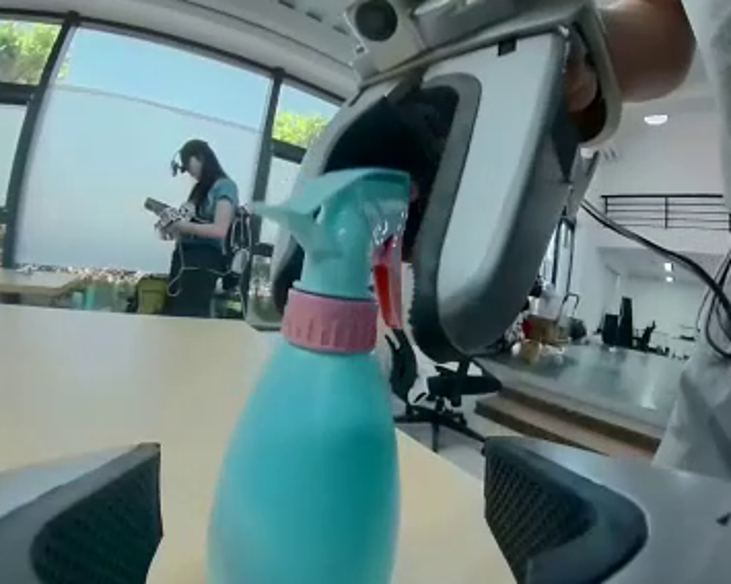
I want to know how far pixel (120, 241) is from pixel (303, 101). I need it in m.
1.80 m
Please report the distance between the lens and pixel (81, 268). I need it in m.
1.51 m
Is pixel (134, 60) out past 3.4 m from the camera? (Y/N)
N
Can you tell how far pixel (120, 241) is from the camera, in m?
1.65 m
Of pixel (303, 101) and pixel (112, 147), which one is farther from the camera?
pixel (303, 101)
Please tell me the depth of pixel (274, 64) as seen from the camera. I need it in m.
2.04 m
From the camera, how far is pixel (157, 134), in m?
1.71 m
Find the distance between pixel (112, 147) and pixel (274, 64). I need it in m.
1.36 m
